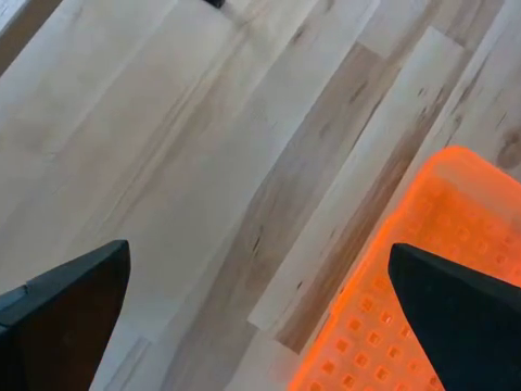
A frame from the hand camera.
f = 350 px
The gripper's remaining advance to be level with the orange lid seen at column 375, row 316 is 4 inches.
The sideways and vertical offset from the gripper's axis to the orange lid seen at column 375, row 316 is 3 inches right and 4 inches down.
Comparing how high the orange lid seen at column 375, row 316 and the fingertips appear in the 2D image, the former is lower.
